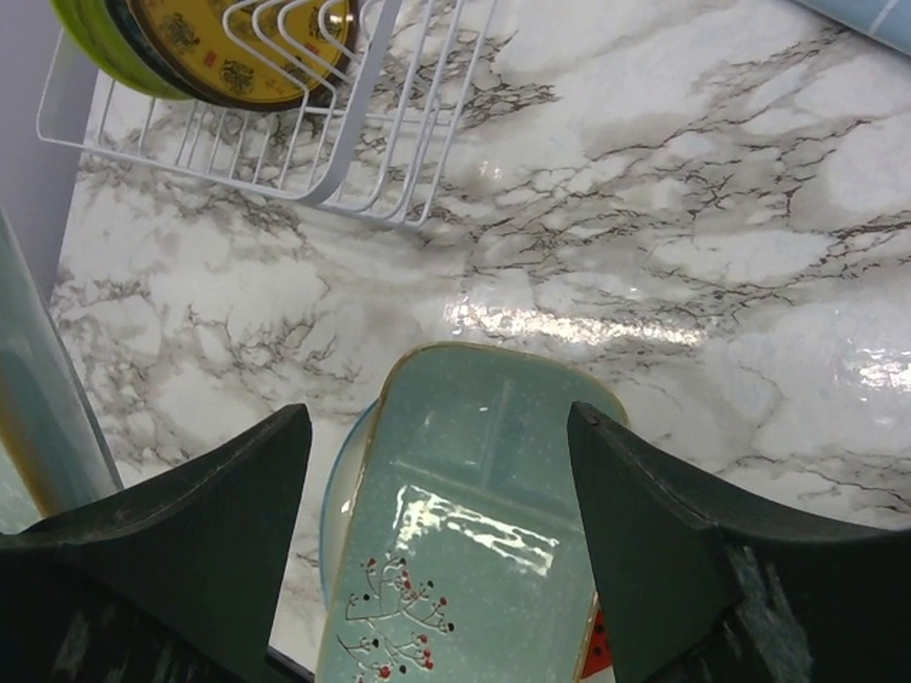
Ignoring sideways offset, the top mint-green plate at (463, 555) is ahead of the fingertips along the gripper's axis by 19 mm.
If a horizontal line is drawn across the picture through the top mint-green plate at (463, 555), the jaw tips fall above it.
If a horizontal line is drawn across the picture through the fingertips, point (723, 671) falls below it.
